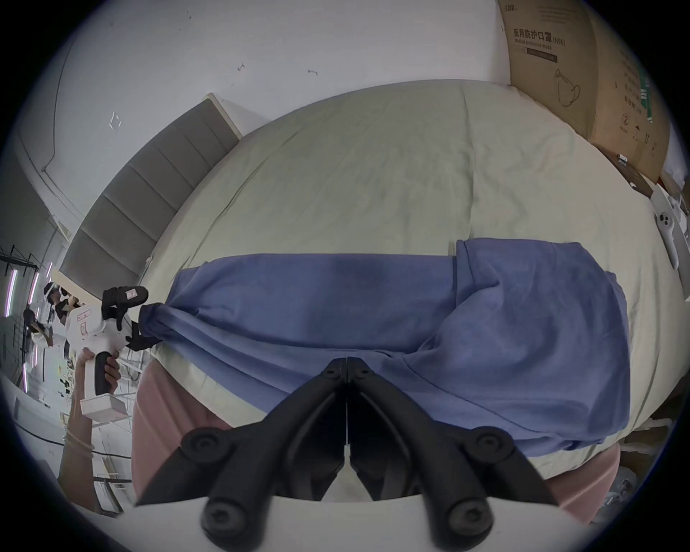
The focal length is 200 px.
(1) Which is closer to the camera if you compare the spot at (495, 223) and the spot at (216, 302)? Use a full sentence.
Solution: Weighing the spot at (495, 223) against the spot at (216, 302) for camera distance, the nearer is the spot at (495, 223).
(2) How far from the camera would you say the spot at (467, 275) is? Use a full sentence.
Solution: The spot at (467, 275) is at a depth of 15.2 cm.
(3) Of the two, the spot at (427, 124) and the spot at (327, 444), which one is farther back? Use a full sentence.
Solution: Of the spot at (427, 124) and the spot at (327, 444), the more distant from the viewpoint is the spot at (427, 124).
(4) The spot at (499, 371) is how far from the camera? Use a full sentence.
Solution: Along the camera's viewing axis, the spot at (499, 371) is 10.9 cm out.
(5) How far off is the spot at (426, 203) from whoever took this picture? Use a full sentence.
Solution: The scene depth at the spot at (426, 203) is 21.6 cm.
